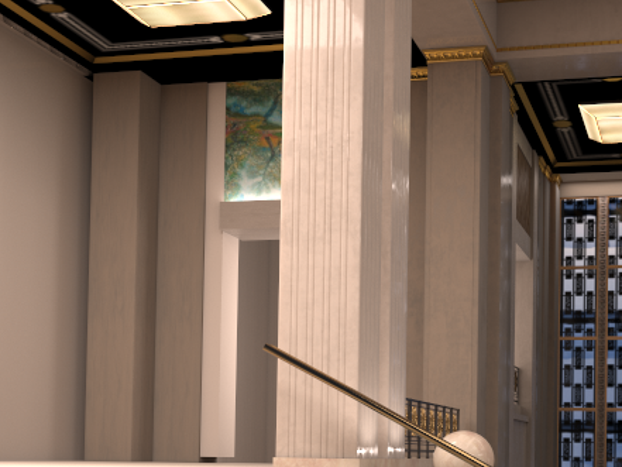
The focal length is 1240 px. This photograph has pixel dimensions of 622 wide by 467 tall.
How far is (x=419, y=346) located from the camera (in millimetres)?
16557

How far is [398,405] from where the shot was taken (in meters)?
11.4

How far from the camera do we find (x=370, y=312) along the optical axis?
1052 centimetres

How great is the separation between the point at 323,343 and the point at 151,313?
25.5 feet

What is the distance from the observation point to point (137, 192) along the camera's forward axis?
57.1 ft

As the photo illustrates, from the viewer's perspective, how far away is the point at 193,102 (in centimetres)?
1815

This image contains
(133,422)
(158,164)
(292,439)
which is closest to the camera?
(292,439)

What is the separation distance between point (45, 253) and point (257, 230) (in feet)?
9.57

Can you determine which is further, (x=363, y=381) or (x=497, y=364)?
(x=497, y=364)

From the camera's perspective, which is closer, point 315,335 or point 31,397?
point 315,335

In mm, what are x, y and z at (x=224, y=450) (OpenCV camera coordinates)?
(-1227, 3066, 17440)

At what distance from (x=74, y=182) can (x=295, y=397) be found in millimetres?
8254

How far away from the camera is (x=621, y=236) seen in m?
23.3

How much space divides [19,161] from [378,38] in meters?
6.76

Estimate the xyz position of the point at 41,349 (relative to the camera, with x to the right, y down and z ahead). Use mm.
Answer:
(-3543, 1527, 16460)

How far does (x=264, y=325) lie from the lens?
24868 mm

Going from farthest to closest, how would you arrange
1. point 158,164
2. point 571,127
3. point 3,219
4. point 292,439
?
point 571,127, point 158,164, point 3,219, point 292,439

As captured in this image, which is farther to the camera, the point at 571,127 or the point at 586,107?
the point at 571,127

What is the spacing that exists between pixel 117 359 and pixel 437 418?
16.7ft

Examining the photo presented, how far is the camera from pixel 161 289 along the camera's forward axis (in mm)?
17809

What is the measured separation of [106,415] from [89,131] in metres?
4.07

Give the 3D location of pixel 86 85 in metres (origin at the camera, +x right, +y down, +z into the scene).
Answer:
(-3.15, -2.04, 18.12)

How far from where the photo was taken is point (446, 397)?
15.6 m
